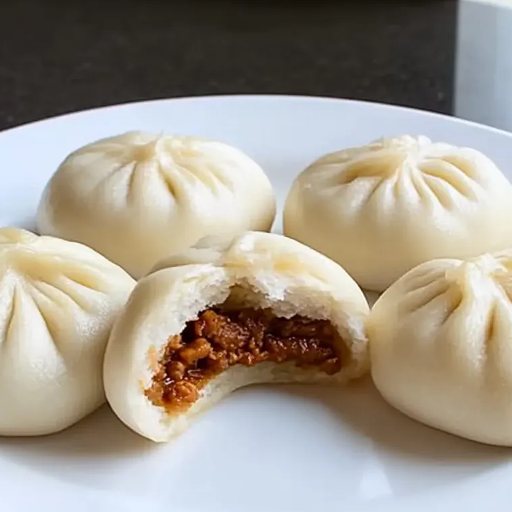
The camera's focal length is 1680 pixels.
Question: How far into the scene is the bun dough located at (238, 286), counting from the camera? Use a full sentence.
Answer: The bun dough located at (238, 286) has a depth from the camera of 20.7 inches.

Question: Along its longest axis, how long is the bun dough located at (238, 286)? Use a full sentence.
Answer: The longest side of the bun dough located at (238, 286) is approximately 3.1 inches.

